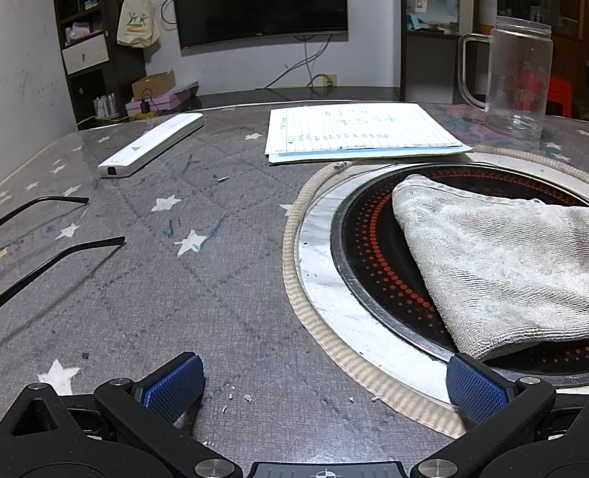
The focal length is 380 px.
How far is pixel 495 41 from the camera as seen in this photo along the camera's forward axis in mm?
340

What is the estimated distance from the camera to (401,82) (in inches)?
71.30

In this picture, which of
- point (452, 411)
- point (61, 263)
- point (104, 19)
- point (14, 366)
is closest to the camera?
point (452, 411)

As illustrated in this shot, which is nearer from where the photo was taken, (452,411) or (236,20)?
(452,411)

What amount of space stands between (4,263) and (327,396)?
11.23 inches

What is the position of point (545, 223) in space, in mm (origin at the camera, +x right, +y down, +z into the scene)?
(154, -12, 197)

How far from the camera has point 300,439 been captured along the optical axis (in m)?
0.129

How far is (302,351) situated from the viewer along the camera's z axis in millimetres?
164

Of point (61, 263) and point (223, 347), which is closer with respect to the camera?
point (223, 347)

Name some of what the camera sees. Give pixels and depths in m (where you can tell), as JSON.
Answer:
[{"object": "folded grey cloth", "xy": [521, 260], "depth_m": 0.185}, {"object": "round cooktop", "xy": [379, 260], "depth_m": 0.211}, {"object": "clear jar", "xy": [521, 83]}, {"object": "white bar", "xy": [150, 144], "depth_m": 0.389}]

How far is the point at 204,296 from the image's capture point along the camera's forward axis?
19.9cm

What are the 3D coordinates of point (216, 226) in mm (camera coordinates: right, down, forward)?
(-53, -9, 256)

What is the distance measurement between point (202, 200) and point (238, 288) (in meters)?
0.114

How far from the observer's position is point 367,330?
0.558 ft

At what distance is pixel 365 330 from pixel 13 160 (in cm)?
204.2

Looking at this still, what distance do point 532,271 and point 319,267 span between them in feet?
0.396

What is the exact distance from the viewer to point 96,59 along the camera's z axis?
182.5cm

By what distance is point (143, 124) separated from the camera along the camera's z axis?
515 mm
